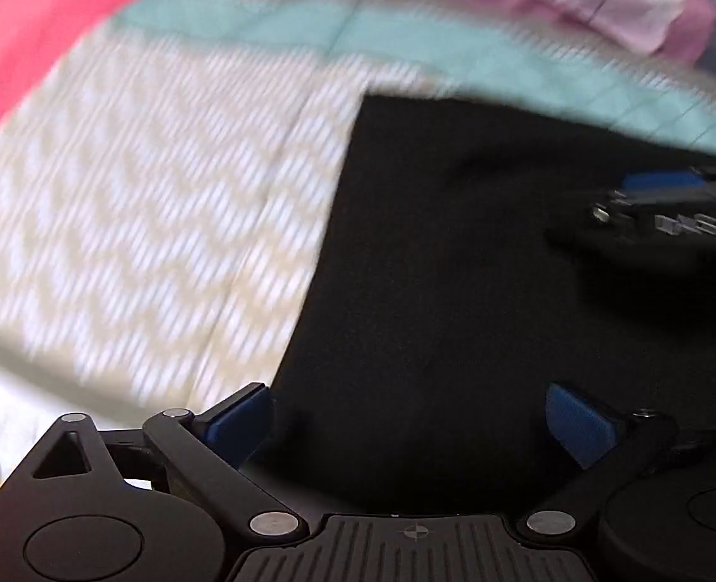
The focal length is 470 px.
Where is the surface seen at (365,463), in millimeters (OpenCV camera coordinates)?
(2, 76, 197)

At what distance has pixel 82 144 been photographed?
292mm

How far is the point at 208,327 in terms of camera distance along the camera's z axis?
23.9 cm

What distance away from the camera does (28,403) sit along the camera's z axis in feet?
0.672

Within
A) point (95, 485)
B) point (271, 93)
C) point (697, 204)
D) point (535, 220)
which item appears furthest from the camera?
point (271, 93)

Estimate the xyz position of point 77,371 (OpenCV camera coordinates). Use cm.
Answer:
(-15.3, 4.4, 22.0)

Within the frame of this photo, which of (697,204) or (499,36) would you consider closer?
(697,204)

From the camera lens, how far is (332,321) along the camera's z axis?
0.768ft

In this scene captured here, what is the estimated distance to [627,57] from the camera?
36.5 centimetres

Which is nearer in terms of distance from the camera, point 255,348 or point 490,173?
point 255,348

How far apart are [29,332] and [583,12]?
896 mm

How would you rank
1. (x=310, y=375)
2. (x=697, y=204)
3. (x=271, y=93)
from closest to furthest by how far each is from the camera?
(x=697, y=204) → (x=310, y=375) → (x=271, y=93)

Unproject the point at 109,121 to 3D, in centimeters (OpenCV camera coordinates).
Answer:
(-19.2, -12.4, 30.4)

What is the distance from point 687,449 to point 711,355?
196 mm

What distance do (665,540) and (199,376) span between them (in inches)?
8.47

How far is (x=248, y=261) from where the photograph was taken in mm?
261

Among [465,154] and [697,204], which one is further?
[465,154]

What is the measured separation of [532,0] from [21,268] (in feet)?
2.751

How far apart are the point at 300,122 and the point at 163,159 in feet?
0.326

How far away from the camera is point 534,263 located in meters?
0.250

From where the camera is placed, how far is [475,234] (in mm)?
255

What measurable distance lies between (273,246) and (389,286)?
7.3cm

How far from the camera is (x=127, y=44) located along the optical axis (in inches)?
13.41
